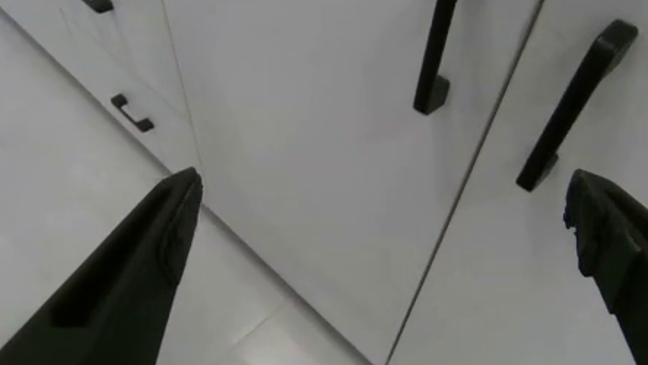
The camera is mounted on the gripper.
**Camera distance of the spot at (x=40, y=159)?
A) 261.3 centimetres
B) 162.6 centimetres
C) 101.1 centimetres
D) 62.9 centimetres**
C) 101.1 centimetres

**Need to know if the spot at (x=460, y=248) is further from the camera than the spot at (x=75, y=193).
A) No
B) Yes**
A) No

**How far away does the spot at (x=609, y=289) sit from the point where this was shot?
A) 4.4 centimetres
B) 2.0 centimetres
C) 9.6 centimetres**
C) 9.6 centimetres

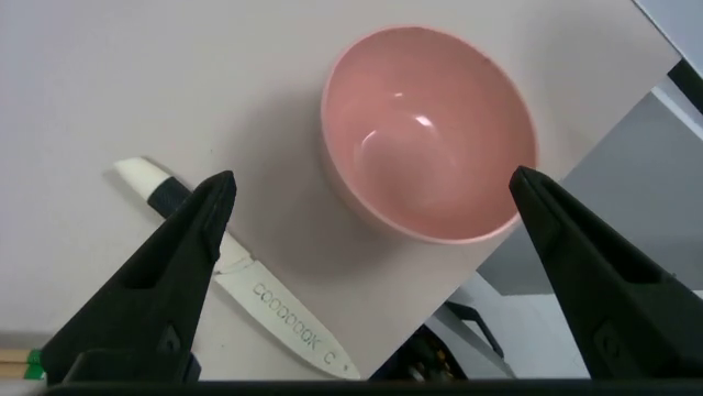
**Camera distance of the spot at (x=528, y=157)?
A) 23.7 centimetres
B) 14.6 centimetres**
A) 23.7 centimetres

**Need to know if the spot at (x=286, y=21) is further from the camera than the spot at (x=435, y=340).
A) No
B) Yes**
A) No

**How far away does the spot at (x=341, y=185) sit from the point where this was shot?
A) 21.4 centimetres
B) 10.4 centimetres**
A) 21.4 centimetres

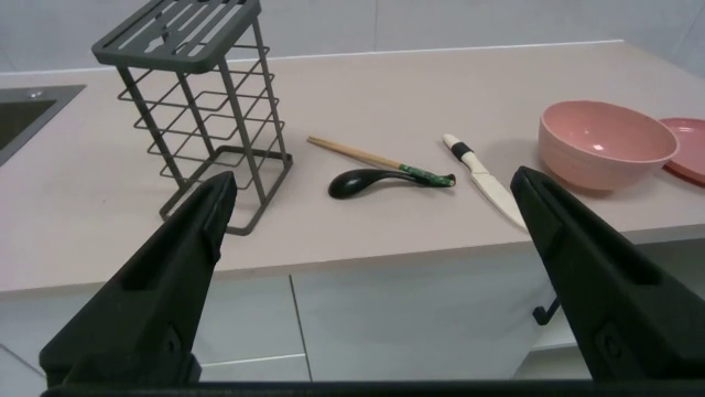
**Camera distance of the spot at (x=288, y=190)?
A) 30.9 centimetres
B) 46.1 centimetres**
B) 46.1 centimetres

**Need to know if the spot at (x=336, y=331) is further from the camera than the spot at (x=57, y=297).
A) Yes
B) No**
A) Yes

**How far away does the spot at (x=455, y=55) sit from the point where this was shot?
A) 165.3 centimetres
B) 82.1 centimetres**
B) 82.1 centimetres

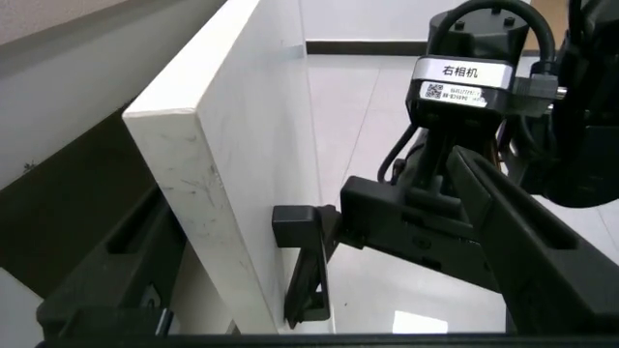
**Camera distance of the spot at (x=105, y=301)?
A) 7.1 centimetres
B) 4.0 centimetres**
A) 7.1 centimetres

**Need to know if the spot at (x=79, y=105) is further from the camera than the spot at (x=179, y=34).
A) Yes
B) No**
B) No

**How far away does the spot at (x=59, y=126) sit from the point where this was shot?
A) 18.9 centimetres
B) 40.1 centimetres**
A) 18.9 centimetres

